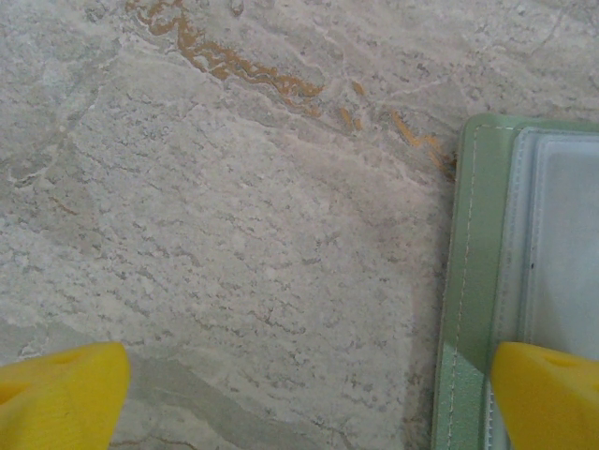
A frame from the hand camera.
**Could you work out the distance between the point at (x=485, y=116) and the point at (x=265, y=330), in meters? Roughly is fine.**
0.08 m

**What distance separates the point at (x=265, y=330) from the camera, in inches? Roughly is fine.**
4 in

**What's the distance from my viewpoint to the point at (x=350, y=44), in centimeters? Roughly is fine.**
11 cm

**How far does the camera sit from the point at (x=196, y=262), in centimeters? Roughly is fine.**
11 cm

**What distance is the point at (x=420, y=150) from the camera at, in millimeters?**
105 mm

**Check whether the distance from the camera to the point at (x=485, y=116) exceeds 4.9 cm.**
yes

